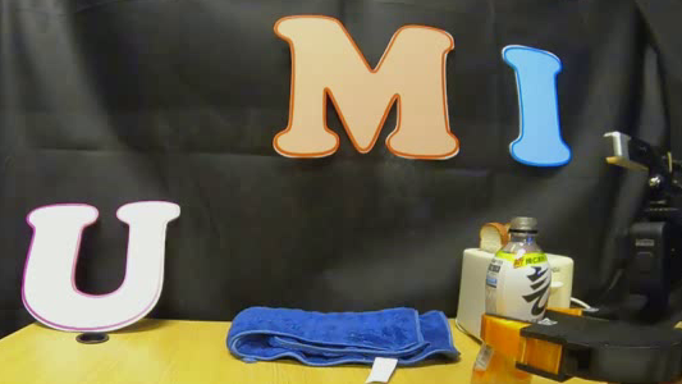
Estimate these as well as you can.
(1) Please determine how far apart point (326,341) and point (211,181) are. Use cm. A rough figure will do.
Solution: 43
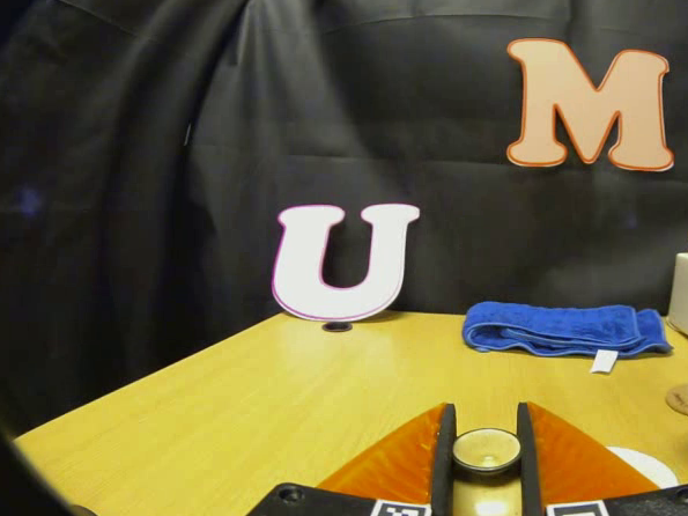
(2) Please determine how far apart point (495,111) and the table near (237,412) are. Use cm. A rough figure will do.
Solution: 75
